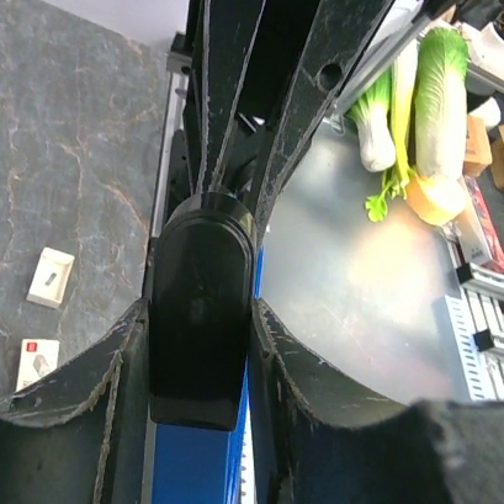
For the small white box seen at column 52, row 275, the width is 0.03 m.
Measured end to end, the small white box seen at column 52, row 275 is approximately 0.05 m.
